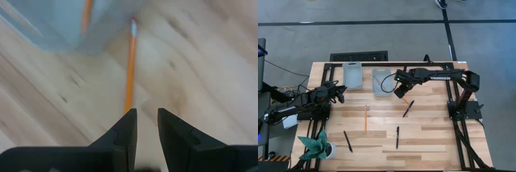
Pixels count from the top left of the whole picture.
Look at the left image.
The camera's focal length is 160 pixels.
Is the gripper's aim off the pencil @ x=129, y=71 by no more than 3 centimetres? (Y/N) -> Y
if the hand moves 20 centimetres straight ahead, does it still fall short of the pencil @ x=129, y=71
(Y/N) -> N
